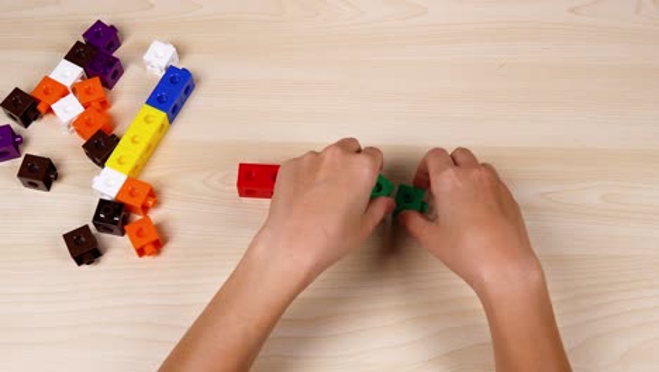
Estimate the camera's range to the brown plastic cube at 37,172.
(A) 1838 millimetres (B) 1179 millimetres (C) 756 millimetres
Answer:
C
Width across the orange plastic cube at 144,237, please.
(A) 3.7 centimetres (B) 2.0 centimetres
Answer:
B
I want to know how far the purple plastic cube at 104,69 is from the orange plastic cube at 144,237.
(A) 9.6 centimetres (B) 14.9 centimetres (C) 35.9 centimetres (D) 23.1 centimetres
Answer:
B
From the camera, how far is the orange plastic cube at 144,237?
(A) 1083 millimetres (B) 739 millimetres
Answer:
B
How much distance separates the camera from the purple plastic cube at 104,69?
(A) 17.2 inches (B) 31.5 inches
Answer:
B
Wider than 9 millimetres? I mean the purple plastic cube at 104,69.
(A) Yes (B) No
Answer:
A
